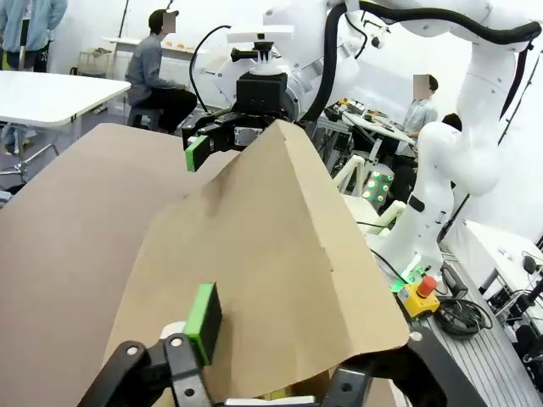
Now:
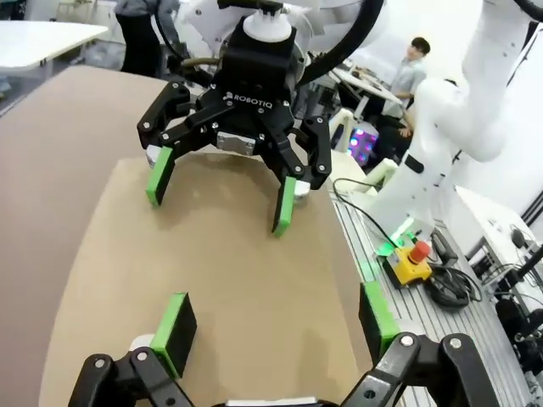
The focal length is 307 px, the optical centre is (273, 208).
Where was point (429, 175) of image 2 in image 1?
[431, 213]
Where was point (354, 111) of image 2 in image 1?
[369, 154]
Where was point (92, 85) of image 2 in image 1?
[123, 143]
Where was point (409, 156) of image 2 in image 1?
[412, 196]
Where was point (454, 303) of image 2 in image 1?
[464, 331]
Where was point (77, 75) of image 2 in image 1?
[107, 132]
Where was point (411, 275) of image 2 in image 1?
[419, 309]
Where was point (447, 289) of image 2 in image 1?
[457, 319]
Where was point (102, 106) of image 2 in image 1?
[133, 163]
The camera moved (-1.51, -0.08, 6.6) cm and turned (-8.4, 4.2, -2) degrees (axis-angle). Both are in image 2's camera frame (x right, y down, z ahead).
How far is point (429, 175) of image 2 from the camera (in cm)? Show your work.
Match in image 1: (431, 213)
Lens distortion: too large to triangulate
Depth by eye ≈ 61.0 cm
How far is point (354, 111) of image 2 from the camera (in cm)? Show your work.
Match in image 1: (369, 154)
Lens distortion: too large to triangulate
Depth by eye ≈ 235.0 cm
